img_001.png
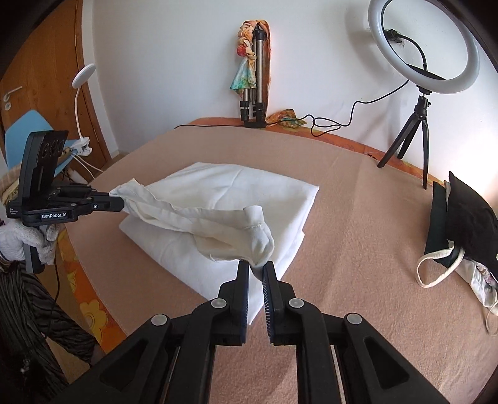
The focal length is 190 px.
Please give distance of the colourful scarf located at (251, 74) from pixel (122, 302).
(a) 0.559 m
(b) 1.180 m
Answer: (a) 0.559 m
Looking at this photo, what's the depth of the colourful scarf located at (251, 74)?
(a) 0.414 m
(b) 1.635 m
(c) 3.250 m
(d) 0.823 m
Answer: (a) 0.414 m
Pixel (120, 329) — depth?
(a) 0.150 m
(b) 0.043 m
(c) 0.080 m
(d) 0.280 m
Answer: (a) 0.150 m
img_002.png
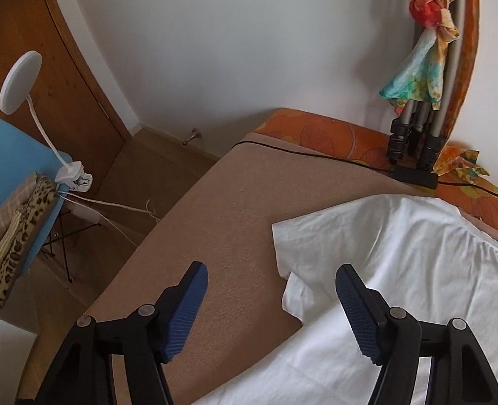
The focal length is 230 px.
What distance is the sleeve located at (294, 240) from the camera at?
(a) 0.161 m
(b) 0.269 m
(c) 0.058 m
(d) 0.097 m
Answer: (b) 0.269 m
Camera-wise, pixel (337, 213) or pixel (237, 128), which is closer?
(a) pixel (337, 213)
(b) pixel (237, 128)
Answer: (a) pixel (337, 213)
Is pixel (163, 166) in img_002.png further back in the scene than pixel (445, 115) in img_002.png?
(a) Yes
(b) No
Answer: (a) Yes
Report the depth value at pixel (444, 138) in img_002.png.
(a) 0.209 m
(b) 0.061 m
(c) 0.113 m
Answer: (a) 0.209 m
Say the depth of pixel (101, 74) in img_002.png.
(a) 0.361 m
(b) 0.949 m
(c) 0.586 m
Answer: (b) 0.949 m
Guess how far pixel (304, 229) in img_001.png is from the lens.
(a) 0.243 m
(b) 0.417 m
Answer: (a) 0.243 m
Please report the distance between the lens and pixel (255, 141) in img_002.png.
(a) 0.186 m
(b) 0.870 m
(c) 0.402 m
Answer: (c) 0.402 m
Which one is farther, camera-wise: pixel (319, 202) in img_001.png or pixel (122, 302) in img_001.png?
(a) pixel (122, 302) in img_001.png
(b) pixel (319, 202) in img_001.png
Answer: (b) pixel (319, 202) in img_001.png
